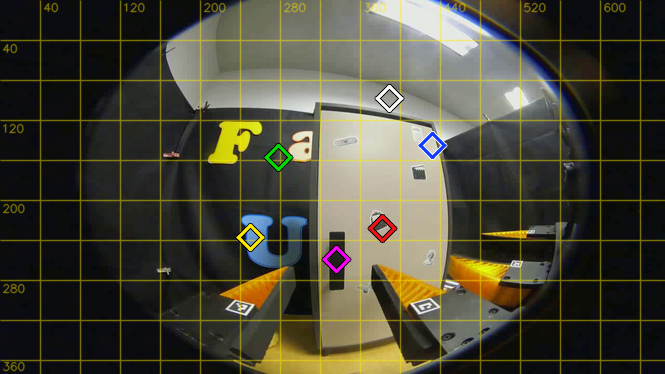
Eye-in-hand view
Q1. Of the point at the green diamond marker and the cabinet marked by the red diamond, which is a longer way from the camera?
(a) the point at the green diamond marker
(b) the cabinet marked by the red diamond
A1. (a) the point at the green diamond marker

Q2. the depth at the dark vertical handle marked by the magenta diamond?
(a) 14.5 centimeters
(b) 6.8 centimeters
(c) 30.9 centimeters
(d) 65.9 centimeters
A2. (c) 30.9 centimeters

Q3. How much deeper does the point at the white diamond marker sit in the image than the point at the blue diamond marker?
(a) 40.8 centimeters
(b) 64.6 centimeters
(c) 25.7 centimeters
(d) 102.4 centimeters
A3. (d) 102.4 centimeters

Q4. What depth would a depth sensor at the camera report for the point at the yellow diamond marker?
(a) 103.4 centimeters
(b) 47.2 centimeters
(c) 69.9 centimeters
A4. (c) 69.9 centimeters

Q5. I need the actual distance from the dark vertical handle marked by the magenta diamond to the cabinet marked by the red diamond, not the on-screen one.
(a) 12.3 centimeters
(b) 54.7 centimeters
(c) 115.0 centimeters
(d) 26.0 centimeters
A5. (a) 12.3 centimeters

